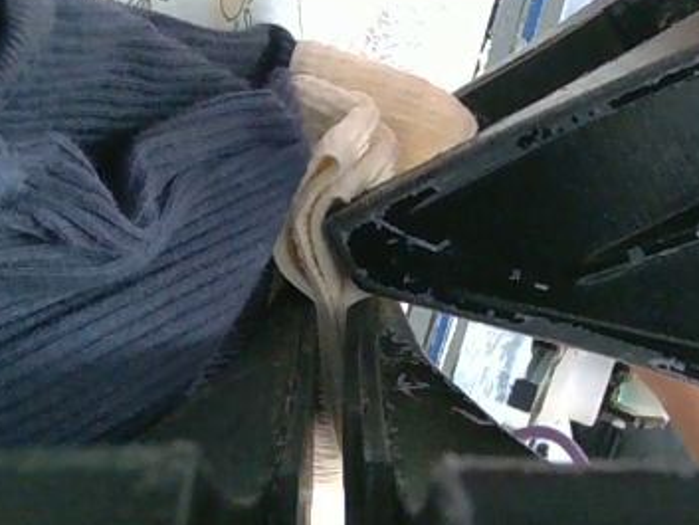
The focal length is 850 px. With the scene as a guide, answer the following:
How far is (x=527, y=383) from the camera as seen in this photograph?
840mm

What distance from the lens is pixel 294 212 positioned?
126mm

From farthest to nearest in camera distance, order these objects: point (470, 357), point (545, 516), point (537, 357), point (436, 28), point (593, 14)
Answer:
point (537, 357), point (470, 357), point (436, 28), point (593, 14), point (545, 516)

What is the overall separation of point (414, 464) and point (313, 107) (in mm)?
73

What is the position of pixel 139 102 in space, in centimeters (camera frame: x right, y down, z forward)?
(-2.5, -1.9, 10.0)

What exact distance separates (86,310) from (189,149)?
24mm

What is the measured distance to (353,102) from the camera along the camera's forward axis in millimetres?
135

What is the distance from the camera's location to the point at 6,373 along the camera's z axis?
0.287ft

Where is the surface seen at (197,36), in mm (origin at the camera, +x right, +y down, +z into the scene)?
(-22, -32, 119)

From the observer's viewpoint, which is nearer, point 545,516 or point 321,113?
point 545,516

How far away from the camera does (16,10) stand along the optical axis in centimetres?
7.5

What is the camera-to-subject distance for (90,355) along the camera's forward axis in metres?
0.094

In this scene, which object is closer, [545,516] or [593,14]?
[545,516]

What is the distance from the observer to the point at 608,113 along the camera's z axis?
11.2 cm

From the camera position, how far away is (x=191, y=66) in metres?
0.108

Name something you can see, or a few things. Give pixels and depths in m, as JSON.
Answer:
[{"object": "navy underwear", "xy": [6, 214], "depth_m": 0.082}, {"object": "tan waistband", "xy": [351, 133], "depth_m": 0.131}]

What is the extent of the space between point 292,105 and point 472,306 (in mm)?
40
